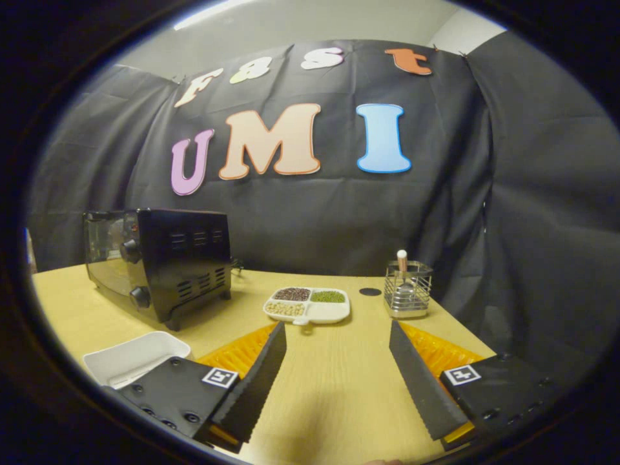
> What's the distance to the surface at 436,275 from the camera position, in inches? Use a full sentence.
From the viewpoint of this photo, the surface at 436,275 is 24.9 inches away.
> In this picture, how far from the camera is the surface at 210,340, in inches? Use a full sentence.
In this image, the depth of the surface at 210,340 is roughly 9.9 inches.
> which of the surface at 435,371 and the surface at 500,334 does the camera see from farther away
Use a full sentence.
Checking the surface at 435,371 against the surface at 500,334, the farther from the camera turns out to be the surface at 500,334.
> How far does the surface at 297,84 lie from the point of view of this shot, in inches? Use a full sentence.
The z-distance from the camera to the surface at 297,84 is 25.6 inches.
